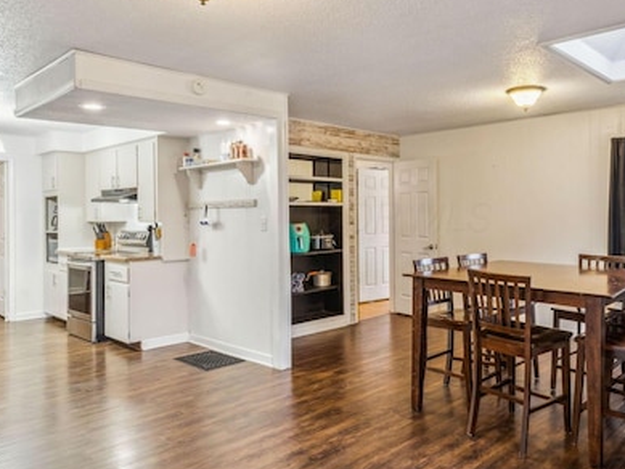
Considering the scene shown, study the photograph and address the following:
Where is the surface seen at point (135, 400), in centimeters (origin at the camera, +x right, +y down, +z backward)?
(-125, 120, -401)

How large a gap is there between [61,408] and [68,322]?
2.74 metres

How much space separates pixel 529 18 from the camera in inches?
105

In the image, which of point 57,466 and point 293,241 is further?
point 293,241

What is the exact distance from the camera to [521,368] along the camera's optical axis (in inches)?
166

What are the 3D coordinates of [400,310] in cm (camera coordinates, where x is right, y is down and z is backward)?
(120, 101, -677)

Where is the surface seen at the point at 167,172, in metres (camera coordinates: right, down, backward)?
(-1.50, -0.67, -5.73)

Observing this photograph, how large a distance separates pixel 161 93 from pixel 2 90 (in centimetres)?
172

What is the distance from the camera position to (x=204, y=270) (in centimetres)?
563

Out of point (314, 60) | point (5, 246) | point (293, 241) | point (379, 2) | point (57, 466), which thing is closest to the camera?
point (379, 2)

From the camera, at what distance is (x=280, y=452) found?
3.02 meters

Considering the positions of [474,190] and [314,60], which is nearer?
[314,60]

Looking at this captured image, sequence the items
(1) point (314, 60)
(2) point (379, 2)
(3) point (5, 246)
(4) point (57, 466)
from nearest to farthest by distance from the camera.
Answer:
(2) point (379, 2), (4) point (57, 466), (1) point (314, 60), (3) point (5, 246)

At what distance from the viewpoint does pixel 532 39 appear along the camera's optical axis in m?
2.99

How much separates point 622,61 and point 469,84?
1237 mm

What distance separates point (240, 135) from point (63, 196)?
331 centimetres

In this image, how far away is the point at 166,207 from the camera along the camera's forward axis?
18.7 feet

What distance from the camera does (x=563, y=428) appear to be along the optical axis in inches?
121

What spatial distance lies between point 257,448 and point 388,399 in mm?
1084

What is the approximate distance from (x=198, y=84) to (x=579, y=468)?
3.65 m

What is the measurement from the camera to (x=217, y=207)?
536 centimetres

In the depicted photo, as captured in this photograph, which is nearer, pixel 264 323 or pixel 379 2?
pixel 379 2

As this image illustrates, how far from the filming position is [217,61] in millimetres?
3736
